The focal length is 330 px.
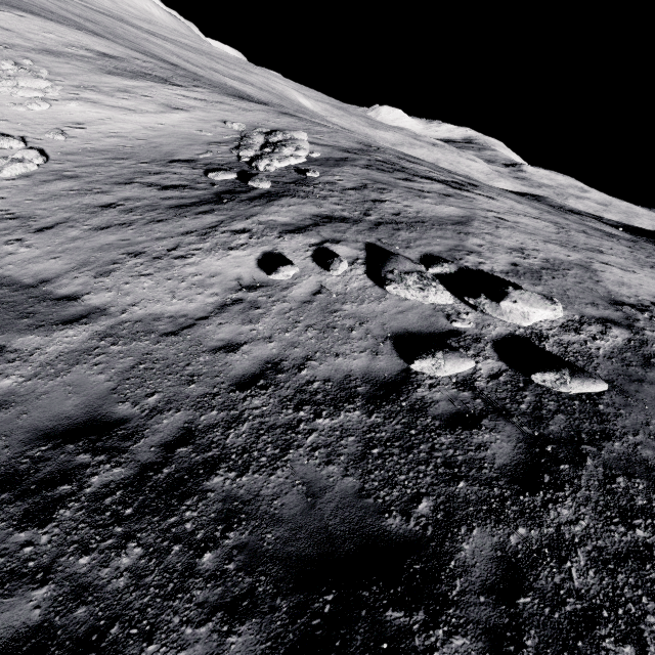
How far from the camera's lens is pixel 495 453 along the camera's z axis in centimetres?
451

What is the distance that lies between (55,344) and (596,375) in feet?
33.0

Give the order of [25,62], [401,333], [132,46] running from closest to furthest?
[401,333]
[25,62]
[132,46]

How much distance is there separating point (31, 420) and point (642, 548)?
8109 mm

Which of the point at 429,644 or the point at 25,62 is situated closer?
the point at 429,644

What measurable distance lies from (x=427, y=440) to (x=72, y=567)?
14.4 ft

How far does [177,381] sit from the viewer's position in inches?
219

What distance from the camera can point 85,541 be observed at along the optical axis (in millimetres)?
3656

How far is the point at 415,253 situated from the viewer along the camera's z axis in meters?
8.84

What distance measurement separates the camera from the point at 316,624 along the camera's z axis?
3.09 meters

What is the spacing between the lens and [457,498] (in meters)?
4.02

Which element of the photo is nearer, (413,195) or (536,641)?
(536,641)

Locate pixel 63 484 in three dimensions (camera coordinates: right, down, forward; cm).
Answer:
(-335, 200, 417)

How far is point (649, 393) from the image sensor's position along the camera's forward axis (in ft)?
18.4

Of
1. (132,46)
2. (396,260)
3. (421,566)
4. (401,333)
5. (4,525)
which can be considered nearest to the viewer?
(421,566)

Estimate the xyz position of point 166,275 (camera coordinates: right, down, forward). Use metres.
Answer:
(-3.89, -1.25, 7.90)

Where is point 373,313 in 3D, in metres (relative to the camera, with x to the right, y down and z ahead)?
(0.96, -0.29, 6.92)

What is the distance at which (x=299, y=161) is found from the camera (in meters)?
13.7

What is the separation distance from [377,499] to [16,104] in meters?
23.4

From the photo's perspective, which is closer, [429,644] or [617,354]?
[429,644]

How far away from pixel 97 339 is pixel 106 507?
363 centimetres

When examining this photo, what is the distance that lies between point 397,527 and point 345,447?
1165 millimetres

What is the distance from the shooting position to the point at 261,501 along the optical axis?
3994mm
